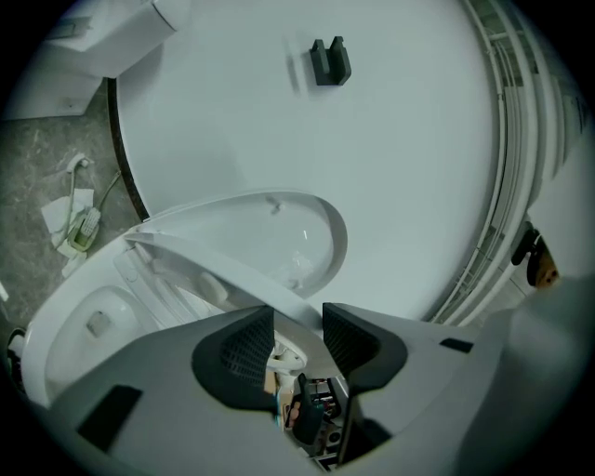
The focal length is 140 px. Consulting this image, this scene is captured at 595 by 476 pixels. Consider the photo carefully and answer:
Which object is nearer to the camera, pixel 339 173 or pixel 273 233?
pixel 273 233

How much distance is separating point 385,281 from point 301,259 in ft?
2.62

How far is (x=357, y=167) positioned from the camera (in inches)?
19.77

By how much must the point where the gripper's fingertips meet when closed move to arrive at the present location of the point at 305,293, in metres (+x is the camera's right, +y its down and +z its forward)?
(0.020, 0.127, 0.326)

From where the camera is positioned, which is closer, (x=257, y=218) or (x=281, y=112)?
(x=257, y=218)

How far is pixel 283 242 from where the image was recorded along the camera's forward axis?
37.2cm

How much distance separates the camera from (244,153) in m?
0.46

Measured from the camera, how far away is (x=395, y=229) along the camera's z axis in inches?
25.97

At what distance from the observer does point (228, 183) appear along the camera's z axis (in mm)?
504

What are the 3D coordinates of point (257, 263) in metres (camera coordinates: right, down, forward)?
(-0.110, 0.072, 0.380)

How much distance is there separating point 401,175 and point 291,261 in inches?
24.11

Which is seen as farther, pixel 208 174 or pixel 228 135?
pixel 208 174

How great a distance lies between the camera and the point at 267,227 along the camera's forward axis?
34.6 cm

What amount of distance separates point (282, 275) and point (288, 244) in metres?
0.10

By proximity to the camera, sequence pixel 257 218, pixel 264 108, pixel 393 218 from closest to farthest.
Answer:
pixel 257 218
pixel 264 108
pixel 393 218

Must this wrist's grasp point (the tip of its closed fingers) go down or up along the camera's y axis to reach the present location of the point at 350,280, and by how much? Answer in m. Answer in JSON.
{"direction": "down", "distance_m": 0.209}

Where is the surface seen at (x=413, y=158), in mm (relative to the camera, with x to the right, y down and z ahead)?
(527, -359, 476)

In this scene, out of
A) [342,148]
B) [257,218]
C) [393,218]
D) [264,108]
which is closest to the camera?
[257,218]

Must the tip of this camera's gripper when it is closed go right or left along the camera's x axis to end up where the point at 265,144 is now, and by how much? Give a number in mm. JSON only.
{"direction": "left", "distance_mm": 120}

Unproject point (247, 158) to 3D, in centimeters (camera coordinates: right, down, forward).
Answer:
(-18.1, -29.4, 46.5)

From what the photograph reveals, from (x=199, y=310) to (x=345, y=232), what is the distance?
1.653ft

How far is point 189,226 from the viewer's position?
0.972 ft

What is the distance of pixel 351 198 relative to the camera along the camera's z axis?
0.57m

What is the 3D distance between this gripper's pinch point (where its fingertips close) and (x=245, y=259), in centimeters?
29.7

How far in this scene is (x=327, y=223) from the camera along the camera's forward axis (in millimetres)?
379

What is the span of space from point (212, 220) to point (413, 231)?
37.48 inches

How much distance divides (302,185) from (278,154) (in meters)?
0.15
